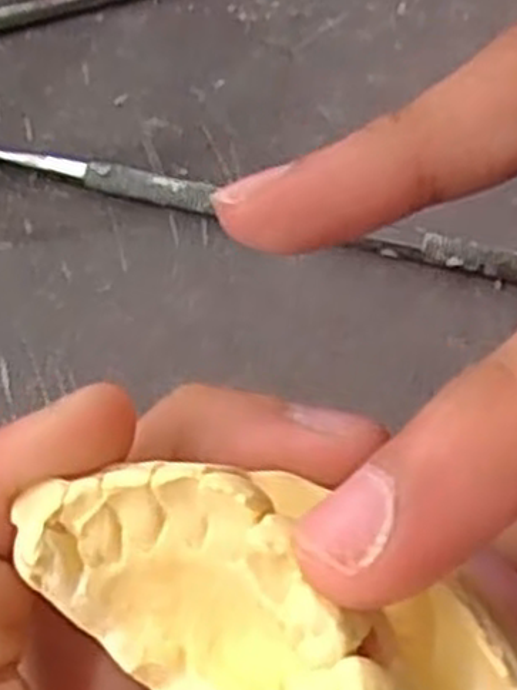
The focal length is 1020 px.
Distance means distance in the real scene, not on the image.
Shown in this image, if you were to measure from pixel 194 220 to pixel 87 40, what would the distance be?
4.9 centimetres

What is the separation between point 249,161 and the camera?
0.646ft

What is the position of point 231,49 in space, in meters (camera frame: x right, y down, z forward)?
(-0.006, -0.060, 0.209)

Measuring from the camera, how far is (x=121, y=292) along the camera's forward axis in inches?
7.22

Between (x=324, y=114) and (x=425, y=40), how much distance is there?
0.092 ft

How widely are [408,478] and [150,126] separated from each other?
0.412ft

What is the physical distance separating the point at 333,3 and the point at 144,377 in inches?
3.64

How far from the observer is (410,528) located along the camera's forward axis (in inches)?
3.52

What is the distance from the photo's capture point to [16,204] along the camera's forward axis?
0.625 feet

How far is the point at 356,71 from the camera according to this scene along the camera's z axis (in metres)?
0.207

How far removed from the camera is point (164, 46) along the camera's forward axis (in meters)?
0.209

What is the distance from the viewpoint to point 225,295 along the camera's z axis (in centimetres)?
18.3

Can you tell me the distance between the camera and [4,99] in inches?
7.93

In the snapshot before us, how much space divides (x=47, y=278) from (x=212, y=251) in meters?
0.031

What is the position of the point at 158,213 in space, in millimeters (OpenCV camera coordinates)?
(-19, -25, 190)

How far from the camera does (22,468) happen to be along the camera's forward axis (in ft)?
0.337

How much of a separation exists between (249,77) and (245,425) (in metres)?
0.111

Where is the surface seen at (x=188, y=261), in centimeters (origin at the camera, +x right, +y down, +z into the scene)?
(-1.3, -1.5, 18.6)
